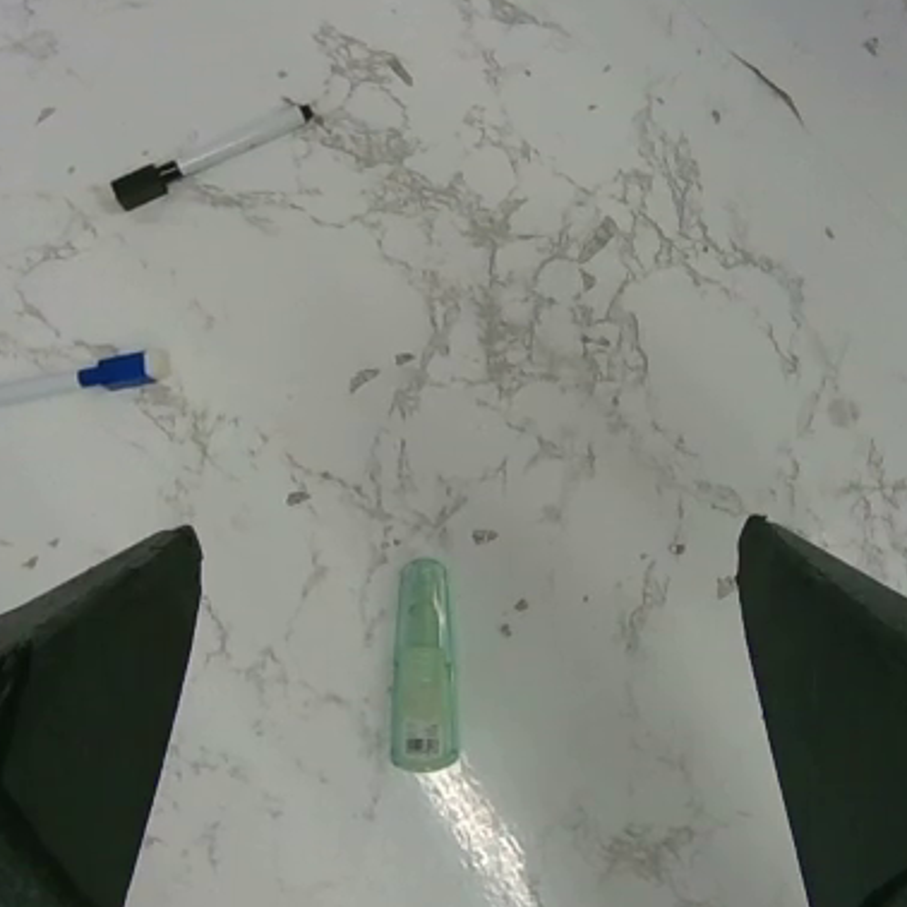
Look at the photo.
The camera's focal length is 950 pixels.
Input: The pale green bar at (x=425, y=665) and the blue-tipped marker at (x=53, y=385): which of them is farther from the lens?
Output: That's the blue-tipped marker.
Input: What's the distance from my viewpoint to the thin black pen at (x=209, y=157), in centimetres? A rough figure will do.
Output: About 46 cm.
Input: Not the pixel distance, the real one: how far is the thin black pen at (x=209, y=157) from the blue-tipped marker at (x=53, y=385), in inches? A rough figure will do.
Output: I'd say 5 in.
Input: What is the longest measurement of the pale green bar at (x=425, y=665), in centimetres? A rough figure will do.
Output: It's about 8 cm long.
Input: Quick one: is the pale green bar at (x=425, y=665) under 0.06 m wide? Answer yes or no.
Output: Yes.
